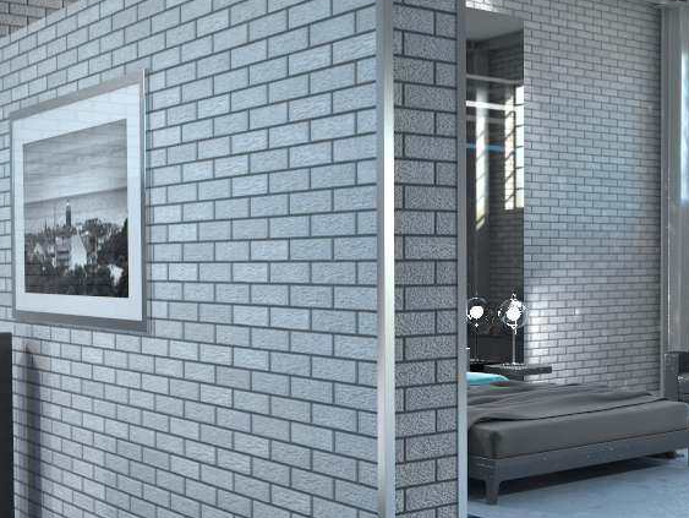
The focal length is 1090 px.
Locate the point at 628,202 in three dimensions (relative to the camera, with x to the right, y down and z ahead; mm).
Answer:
(2777, -549, 10565)

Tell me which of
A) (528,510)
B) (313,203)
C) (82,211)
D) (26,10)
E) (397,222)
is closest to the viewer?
(397,222)

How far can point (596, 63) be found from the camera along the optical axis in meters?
10.3

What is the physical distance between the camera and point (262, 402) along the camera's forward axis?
3553 mm

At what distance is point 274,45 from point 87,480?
223cm

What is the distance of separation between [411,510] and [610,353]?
25.2ft

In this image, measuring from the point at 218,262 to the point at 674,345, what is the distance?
7.90 metres

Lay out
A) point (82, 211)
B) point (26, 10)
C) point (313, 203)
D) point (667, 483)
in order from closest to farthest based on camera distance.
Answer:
1. point (313, 203)
2. point (82, 211)
3. point (667, 483)
4. point (26, 10)

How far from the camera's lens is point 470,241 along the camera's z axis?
9117 mm

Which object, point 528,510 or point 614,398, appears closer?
point 528,510

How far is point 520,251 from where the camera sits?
31.1 ft

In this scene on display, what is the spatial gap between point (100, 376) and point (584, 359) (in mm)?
6502

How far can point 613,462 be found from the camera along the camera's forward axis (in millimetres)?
7319

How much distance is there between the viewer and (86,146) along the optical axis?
4650mm

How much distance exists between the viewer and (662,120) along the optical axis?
35.2 ft

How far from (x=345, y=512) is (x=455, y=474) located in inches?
13.6

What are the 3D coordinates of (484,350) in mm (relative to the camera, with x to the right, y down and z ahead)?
(1190, 783, 9202)

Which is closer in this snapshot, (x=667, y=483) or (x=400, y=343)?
(x=400, y=343)

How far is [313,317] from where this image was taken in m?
3.31

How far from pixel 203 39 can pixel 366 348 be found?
139cm

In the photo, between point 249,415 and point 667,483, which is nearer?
point 249,415

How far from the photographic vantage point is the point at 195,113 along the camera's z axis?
12.8 feet

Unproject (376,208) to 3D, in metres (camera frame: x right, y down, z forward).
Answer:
(0.09, -0.14, 3.06)
